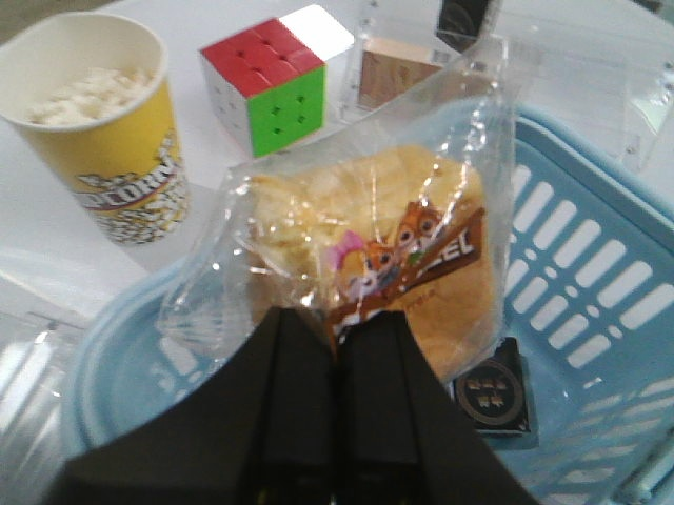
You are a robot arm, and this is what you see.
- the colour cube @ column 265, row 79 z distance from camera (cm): 47.8
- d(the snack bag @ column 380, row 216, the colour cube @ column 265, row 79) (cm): 39.2
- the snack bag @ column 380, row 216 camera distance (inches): 4.6
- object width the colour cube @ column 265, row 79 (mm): 125
